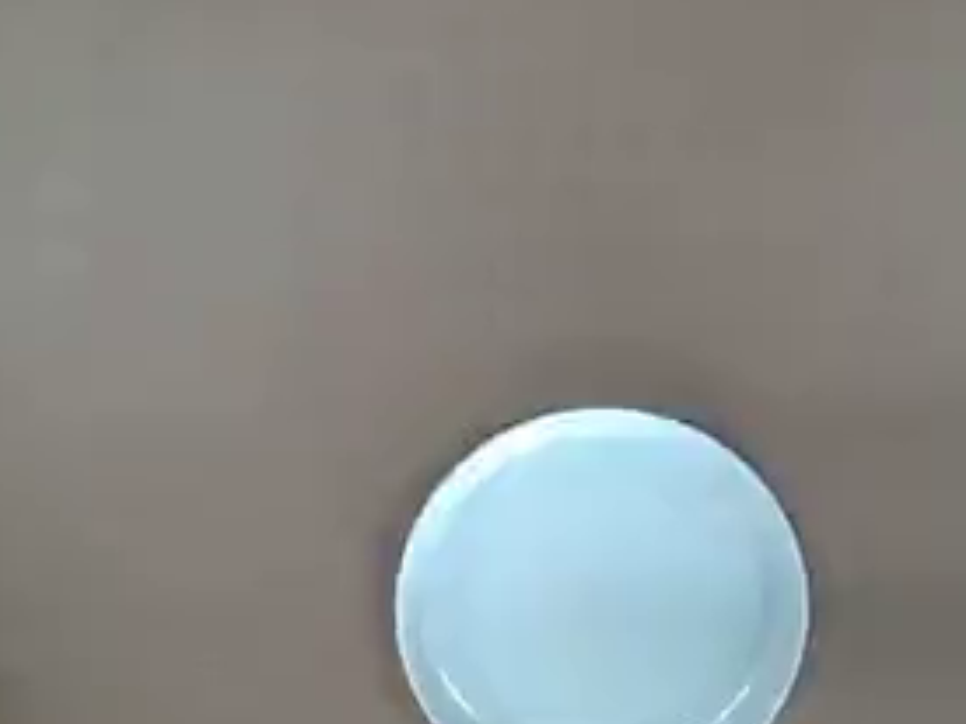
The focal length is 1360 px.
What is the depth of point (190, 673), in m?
0.637
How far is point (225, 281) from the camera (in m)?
0.611
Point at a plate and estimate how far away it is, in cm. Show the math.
Pixel: (603, 582)
Edges: (397, 610), (806, 610)
Apparent size = 806 − 397 = 409 px
Physical size ≈ 18.4 cm
Depth = focal length × physical size / apparent size = 1360 × 18.4 / 409 = 61.2 cm
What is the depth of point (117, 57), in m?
0.599
